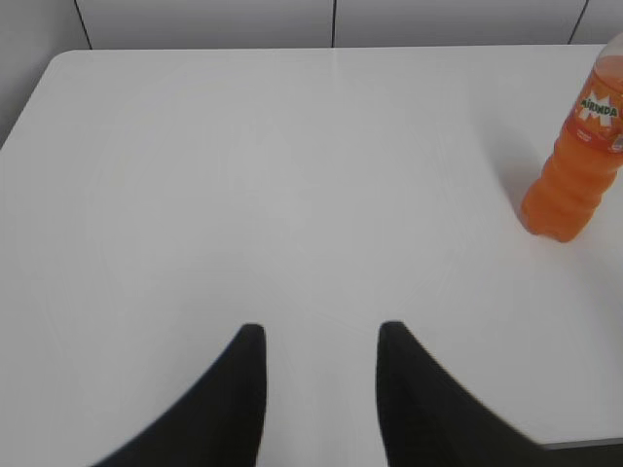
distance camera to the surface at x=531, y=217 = 478 mm
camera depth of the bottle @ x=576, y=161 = 415 mm
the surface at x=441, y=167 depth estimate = 540 mm
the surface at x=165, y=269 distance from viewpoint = 440 mm
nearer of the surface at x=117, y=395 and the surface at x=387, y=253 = The surface at x=117, y=395
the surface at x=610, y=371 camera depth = 375 mm
